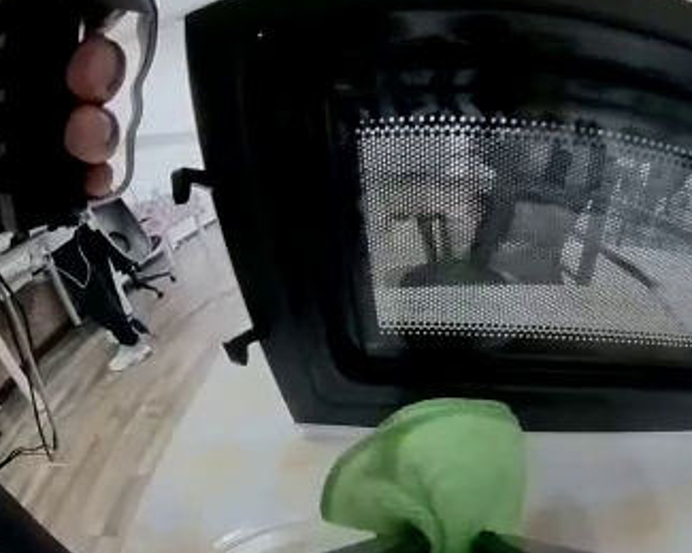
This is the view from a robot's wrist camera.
### Please tell me the depth of the open microwave door at (552, 190) as seen from the camera. Use inches.
About 5.1 inches from the camera.

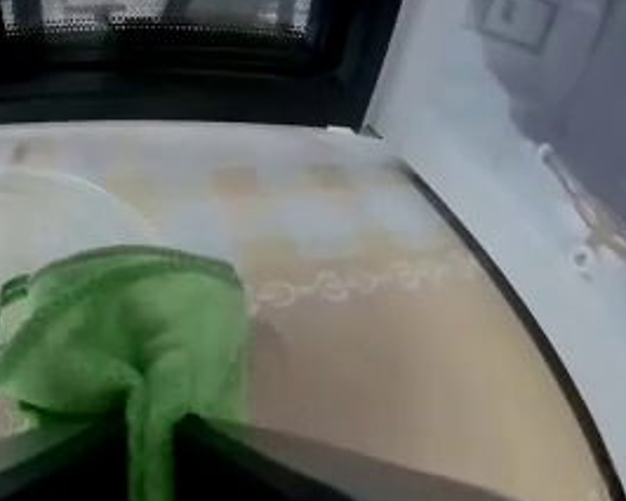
### Please tell me the depth of the green cloth at (109, 332) as seen from the camera. Use inches.
About 3.8 inches from the camera.

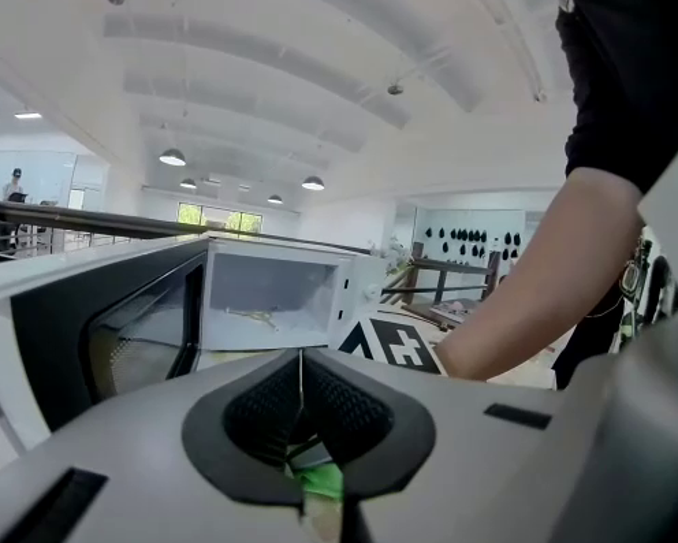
### Please tell me the depth of the microwave at (272, 302) as seen from the camera. Use inches.
About 23.6 inches from the camera.

